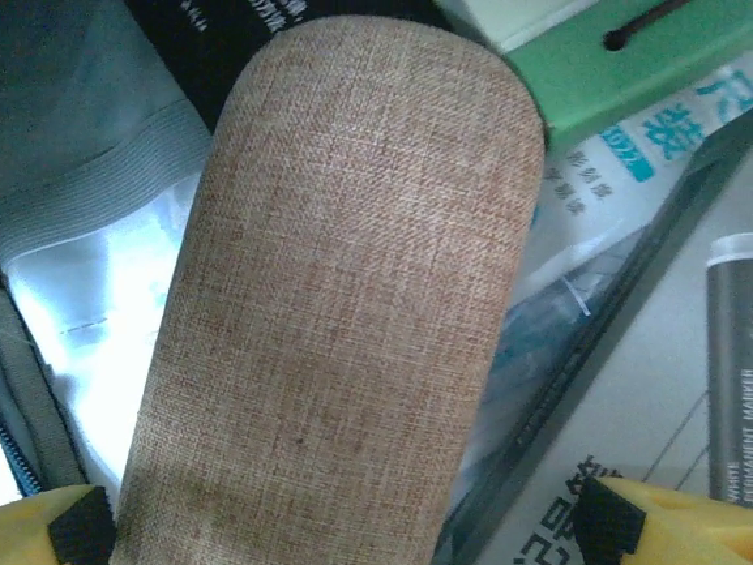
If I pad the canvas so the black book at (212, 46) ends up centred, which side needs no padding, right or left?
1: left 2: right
2
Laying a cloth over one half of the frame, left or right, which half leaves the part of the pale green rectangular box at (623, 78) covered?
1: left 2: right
2
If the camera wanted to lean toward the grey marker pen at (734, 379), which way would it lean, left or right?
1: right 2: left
1
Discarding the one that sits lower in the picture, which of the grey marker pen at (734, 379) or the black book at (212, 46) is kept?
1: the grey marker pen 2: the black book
2
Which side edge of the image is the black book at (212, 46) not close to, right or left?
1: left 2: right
2
